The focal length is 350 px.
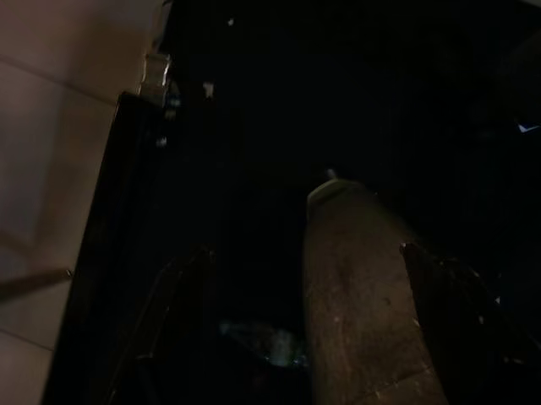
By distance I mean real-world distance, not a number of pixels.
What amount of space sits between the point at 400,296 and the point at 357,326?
0.02 m

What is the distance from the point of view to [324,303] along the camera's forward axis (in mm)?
120

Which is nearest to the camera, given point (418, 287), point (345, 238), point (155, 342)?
point (155, 342)

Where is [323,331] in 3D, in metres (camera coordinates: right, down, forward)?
(0.016, 0.043, 0.113)

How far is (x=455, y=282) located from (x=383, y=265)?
0.04 m

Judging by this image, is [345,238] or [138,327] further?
[345,238]

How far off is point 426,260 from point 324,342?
0.04 m

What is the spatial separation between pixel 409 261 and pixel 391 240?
0.03 meters

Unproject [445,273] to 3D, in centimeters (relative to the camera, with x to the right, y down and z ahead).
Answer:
(4.2, 1.8, 8.4)

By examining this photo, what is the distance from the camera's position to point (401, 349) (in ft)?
0.31

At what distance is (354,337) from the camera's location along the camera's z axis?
0.10 metres

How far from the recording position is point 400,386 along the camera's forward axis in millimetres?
88

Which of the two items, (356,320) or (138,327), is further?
(356,320)

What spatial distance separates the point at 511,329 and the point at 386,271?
0.150ft

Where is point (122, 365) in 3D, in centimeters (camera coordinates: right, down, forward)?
(-2.8, 3.0, 6.3)

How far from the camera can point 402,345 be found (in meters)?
0.10

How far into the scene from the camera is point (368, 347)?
0.10 meters

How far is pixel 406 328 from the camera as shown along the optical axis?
9.7 cm

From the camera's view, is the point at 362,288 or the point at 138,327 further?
the point at 362,288

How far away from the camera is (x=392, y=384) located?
0.292ft

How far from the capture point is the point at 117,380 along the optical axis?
0.06 metres

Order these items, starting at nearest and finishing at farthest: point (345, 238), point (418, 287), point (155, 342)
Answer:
point (155, 342), point (418, 287), point (345, 238)
